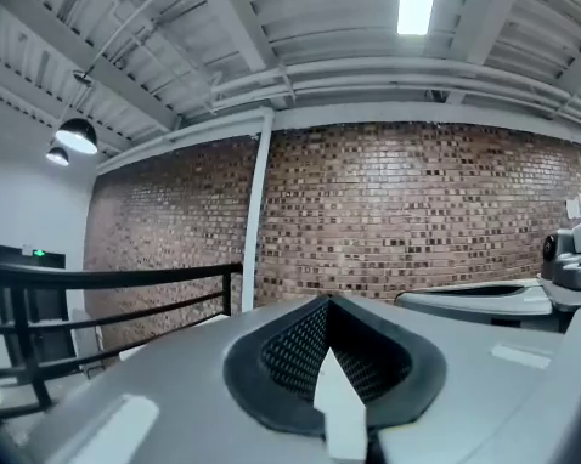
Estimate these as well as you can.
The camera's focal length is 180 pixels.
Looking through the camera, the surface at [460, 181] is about 3.7 ft away.
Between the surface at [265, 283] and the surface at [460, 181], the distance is 6.4 ft.
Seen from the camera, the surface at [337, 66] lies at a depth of 3.5 ft.
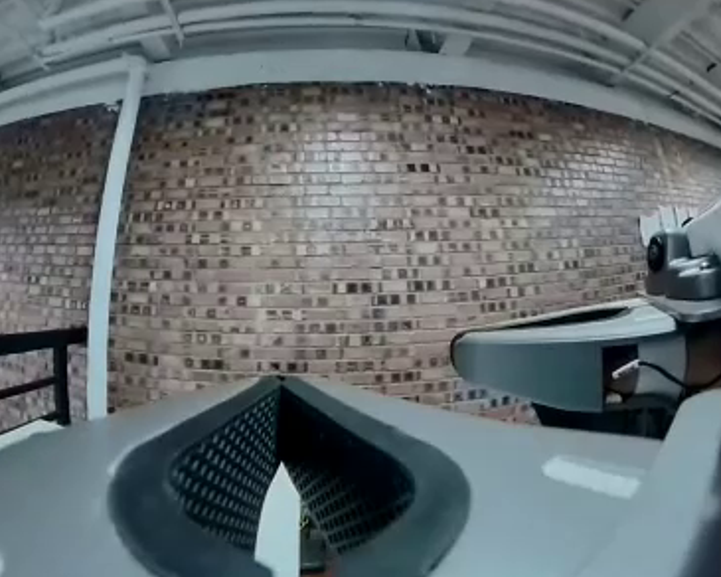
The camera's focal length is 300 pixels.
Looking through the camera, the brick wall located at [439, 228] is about 5.0 ft away.
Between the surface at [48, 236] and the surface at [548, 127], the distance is 10.3 ft.
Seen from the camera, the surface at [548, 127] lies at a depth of 5.6 ft.
